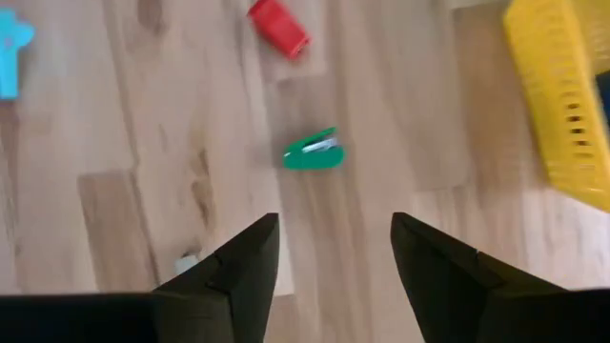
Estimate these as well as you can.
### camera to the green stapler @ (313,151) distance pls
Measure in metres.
about 0.191 metres

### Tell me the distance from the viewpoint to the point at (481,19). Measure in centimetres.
about 20.7 centimetres

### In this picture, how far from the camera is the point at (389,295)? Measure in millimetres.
about 214 millimetres

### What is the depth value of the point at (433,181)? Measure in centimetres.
about 21.1 centimetres

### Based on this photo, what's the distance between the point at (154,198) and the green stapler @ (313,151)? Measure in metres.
about 0.113 metres

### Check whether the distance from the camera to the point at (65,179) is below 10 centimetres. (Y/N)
N

